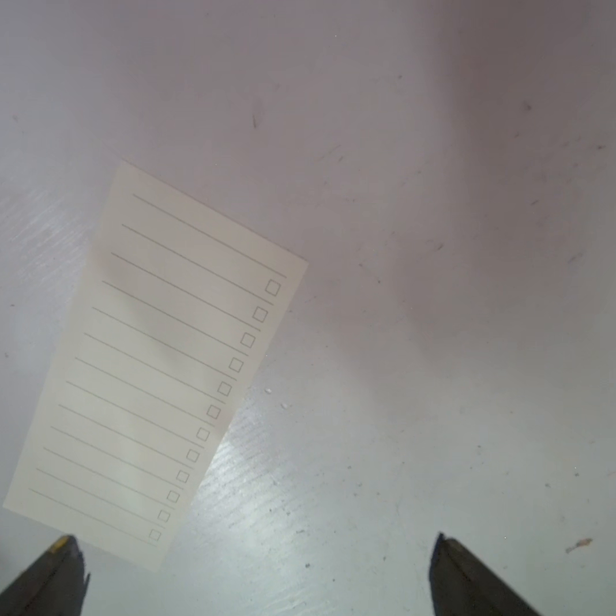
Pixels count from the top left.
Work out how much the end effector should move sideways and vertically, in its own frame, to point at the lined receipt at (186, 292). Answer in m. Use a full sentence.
To center the lined receipt at (186, 292) on the tool axis, the gripper moves 0.023 m left and 0.041 m up.
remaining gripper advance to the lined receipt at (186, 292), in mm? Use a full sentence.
Along the tool axis, the lined receipt at (186, 292) sits beyond the tool tip by 67 mm.
